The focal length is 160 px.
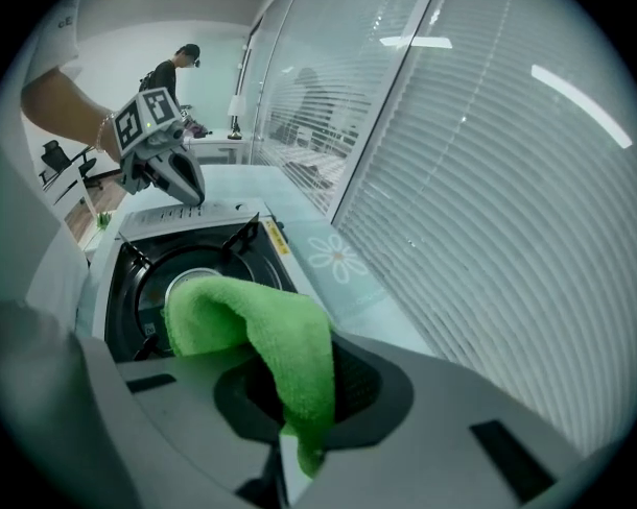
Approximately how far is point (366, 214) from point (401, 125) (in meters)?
0.23

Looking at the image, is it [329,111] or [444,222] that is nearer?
[444,222]

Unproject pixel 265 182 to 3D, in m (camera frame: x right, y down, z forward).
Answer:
(-0.198, -0.274, 0.546)

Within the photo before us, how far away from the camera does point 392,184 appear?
0.32m

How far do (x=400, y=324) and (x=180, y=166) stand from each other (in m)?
0.50

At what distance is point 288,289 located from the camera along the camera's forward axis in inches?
6.90

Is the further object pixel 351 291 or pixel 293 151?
pixel 293 151

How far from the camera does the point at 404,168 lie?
0.28 m

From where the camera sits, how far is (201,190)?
0.21 meters

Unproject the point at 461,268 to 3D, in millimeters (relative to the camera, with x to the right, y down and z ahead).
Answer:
(255, 25, 226)

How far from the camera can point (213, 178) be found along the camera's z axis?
1.516ft

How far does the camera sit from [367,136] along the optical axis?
30.3cm

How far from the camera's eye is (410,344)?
0.858 ft

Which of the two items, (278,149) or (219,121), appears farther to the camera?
(219,121)

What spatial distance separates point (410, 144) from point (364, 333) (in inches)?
14.99

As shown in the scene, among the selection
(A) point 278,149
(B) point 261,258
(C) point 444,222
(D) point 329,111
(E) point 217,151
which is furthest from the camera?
(E) point 217,151

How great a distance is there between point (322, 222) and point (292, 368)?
414mm

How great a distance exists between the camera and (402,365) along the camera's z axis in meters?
0.06

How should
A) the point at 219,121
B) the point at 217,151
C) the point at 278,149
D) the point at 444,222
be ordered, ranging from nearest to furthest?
the point at 444,222 < the point at 278,149 < the point at 217,151 < the point at 219,121

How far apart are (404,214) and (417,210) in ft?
0.10

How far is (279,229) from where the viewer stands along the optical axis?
9.78 inches

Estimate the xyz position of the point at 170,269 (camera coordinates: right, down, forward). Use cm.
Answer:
(-16.7, 1.7, 13.9)

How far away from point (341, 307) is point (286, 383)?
22.1 centimetres
